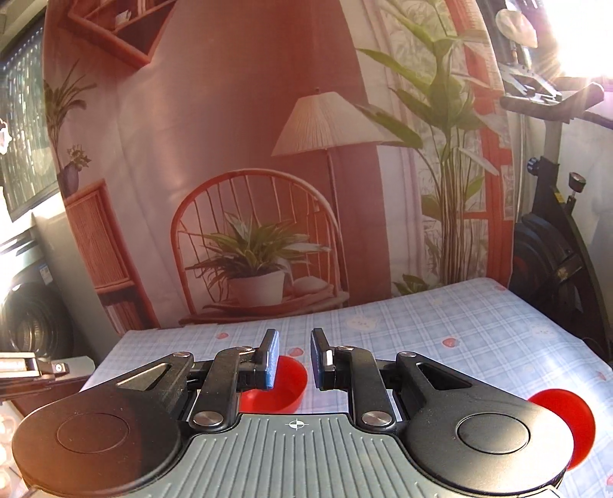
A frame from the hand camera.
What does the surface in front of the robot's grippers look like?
It is a flat surface covered with a pale, bluish-white checked cloth that has some small reddish spots on it.

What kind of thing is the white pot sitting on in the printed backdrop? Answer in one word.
Chair

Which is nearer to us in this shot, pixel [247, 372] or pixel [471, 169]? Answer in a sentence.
Of pixel [247, 372] and pixel [471, 169], the shallower in depth is pixel [247, 372].

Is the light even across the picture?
No, bright light glares in at the upper right and washes out that corner.

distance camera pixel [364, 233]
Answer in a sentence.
The distance from the camera to pixel [364, 233] comes out to 0.666 m.

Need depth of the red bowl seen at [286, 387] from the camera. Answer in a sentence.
The red bowl seen at [286, 387] has a depth from the camera of 0.414 m.

